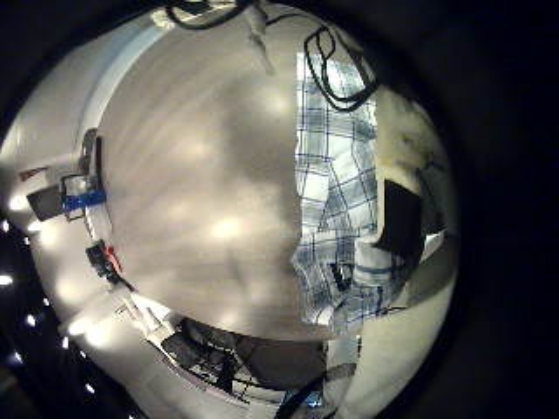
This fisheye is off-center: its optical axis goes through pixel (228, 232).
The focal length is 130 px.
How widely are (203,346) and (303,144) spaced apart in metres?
1.672

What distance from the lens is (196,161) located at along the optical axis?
0.206 metres

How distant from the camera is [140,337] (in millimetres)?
2823

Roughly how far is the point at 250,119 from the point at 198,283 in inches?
13.62

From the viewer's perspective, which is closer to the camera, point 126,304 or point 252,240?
point 252,240

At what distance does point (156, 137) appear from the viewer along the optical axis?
23.3 cm

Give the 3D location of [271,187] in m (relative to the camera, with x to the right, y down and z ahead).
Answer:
(0.059, -0.060, 0.166)

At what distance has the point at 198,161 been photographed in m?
0.205

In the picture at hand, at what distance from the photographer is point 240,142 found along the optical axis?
164 millimetres

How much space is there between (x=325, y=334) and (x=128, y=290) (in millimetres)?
4923

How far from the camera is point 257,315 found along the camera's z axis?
250 millimetres

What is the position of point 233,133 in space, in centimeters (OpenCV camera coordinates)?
(0.8, -14.6, 16.4)

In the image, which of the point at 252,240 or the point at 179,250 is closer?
the point at 252,240

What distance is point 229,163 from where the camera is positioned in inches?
7.15

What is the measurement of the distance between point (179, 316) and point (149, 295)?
2.761 ft

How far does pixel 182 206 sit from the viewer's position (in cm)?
25.3

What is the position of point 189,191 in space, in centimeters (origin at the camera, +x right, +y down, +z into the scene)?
(-7.1, -7.7, 23.2)

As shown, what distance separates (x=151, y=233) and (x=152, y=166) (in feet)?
0.602

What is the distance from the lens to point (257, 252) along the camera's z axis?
8.09 inches

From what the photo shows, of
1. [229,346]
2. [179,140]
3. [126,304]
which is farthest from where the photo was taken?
[126,304]

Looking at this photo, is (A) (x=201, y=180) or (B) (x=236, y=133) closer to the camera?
(B) (x=236, y=133)

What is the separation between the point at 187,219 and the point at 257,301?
216 mm

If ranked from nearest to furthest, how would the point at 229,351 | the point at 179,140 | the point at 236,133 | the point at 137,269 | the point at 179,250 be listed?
the point at 236,133
the point at 179,140
the point at 179,250
the point at 137,269
the point at 229,351
